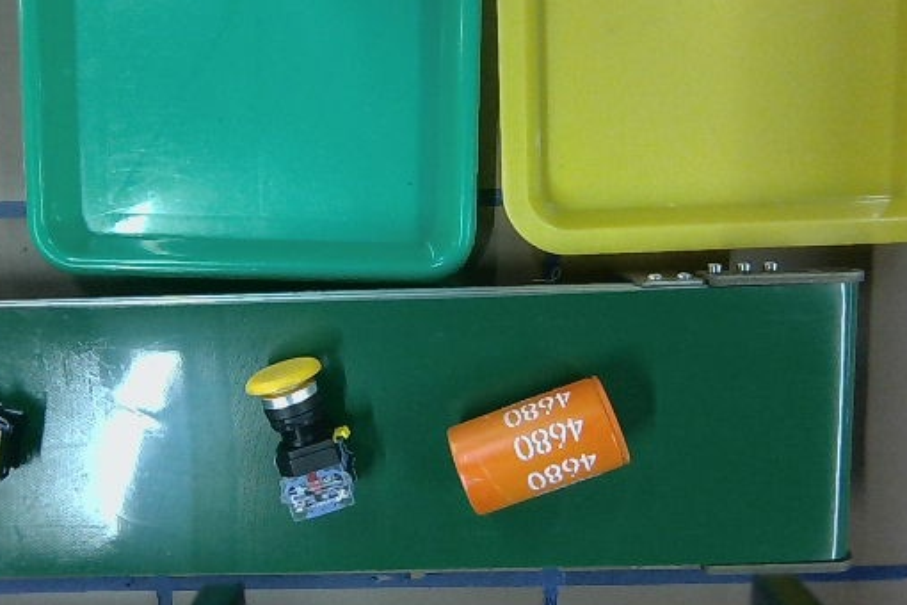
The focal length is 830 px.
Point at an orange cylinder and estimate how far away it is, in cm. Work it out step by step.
Location: (553, 440)
Opposite edges: (460, 474), (615, 417)
Apparent size = √((615 - 460)² + (474 - 417)²) = 165 px
Real size ≈ 8.1 cm
Distance = focal length × real size / apparent size = 830 × 8.1 / 165 = 40.7 cm
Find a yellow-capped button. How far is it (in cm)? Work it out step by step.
Location: (283, 378)
Opposite edges: (245, 390), (321, 365)
Apparent size = √((321 - 245)² + (390 - 365)²) = 80 px
Real size ≈ 4.0 cm
Distance = focal length × real size / apparent size = 830 × 4.0 / 80 = 41.5 cm
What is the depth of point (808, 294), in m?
0.420
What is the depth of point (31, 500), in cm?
44.5
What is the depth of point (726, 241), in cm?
45.6
